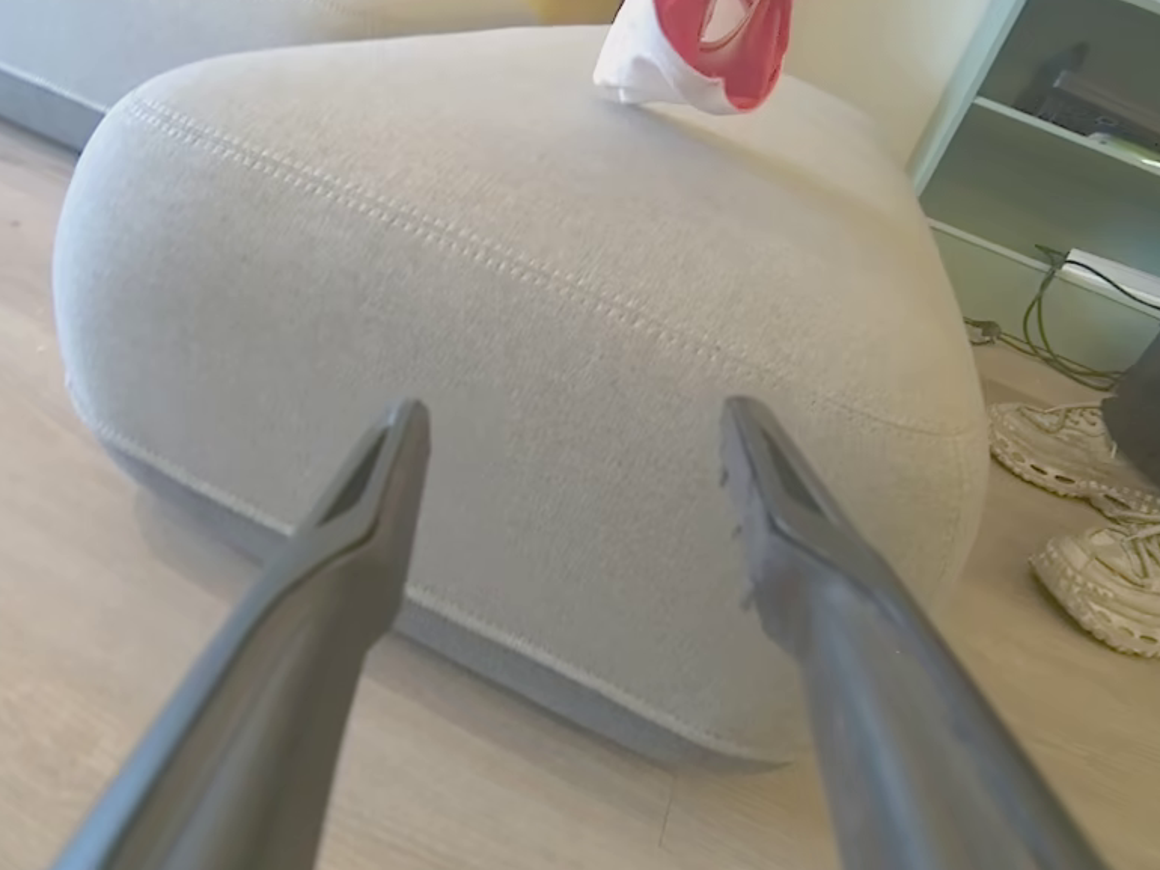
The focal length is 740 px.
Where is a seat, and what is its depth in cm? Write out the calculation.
Location: (541, 306)
Edges: (111, 113), (972, 544)
Size in pixels = sqrt((972 - 111)^2 + (544 - 113)^2) = 963 px
True size: about 52.5 cm
Distance = focal length * true size / size in pixels = 740 * 52.5 / 963 = 40.3 cm
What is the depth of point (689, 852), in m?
0.487
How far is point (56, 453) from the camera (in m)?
0.599
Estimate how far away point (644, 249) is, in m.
0.388
